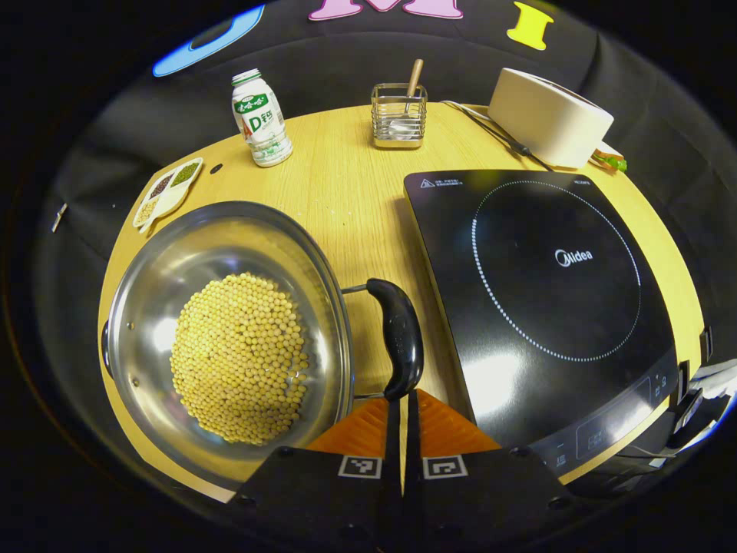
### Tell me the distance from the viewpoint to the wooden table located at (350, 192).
That's 28.8 centimeters.

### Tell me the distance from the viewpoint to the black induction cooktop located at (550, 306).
That's 14.4 centimeters.

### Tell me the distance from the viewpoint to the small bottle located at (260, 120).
That's 24.8 centimeters.

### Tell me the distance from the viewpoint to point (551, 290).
That's 14.9 centimeters.

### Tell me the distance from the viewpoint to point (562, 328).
That's 13.5 centimeters.

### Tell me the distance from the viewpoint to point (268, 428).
That's 16.3 centimeters.

